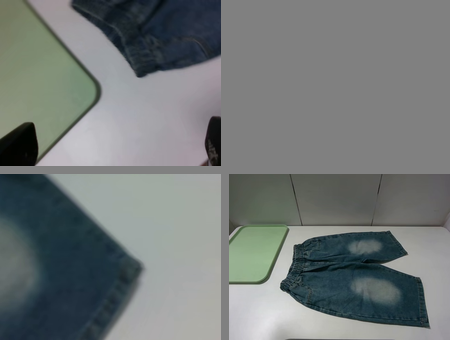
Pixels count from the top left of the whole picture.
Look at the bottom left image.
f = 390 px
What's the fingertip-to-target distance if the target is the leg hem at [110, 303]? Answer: around 27.8 cm
